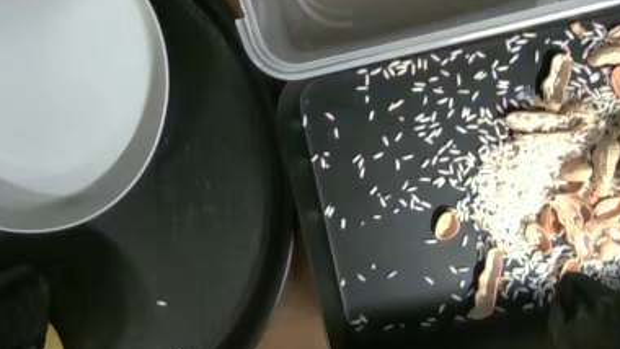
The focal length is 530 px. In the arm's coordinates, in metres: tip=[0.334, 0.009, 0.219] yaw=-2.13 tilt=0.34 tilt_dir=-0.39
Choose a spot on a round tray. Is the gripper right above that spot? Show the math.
Round tray: at (186, 250)
Where the gripper would land: (320, 125)
Error right in the picture ~ -0.083 m
Error up in the picture ~ -0.080 m
Picture right, in the arm's axes = (cos(yaw), sin(yaw)) = (cos(-2.13), sin(-2.13)) = (-0.531, -0.848)
Picture up, in the arm's axes = (-sin(yaw), cos(yaw)) = (0.848, -0.531)
Move = error right * picture right + error up * picture up = -0.083 * (-0.531, -0.848) + (-0.080) * (0.848, -0.531) = (-0.024, 0.113) m
New position = tip + move = (0.334, 0.009) + (-0.024, 0.113) = (0.310, 0.122) m
Length of the move = sqrt((-0.024)**2 + 0.113**2) = 0.116 m
Lined up (within 0.02 m)? 0.116 >= 0.02, so no
